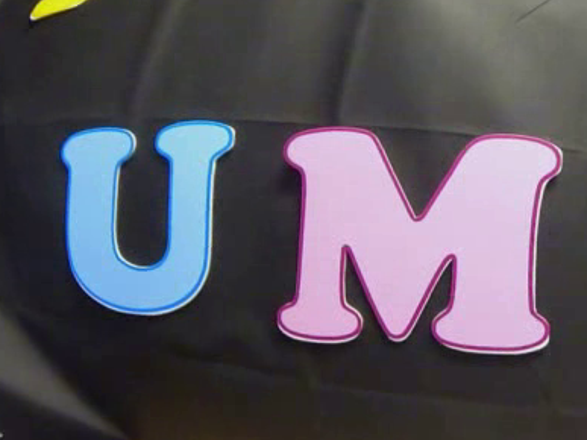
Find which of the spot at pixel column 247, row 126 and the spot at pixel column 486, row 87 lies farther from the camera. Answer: spot at pixel column 247, row 126
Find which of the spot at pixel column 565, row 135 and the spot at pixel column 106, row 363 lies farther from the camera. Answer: spot at pixel column 106, row 363
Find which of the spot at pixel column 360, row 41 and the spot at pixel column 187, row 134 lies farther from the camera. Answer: spot at pixel column 187, row 134
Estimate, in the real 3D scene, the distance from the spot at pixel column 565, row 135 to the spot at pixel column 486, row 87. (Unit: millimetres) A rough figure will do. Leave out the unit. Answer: 119
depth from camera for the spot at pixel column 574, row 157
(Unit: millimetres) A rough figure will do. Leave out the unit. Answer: 496
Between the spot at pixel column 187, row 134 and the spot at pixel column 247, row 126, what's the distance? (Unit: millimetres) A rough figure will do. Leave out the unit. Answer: 104
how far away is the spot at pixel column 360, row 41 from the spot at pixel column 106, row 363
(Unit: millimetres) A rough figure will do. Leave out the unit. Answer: 667
